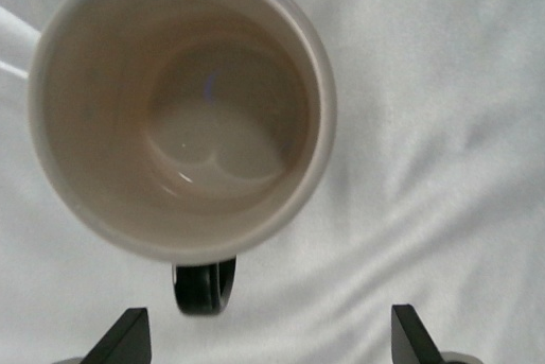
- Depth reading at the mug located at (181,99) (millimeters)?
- 194mm.
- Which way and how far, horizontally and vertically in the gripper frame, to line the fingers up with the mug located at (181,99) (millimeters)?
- 44mm to the left and 85mm up.
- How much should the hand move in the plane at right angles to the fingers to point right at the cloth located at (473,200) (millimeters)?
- 98mm to the right and 36mm up.
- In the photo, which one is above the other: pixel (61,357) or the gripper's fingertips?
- The gripper's fingertips.
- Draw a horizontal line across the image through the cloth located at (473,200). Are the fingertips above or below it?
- Below.
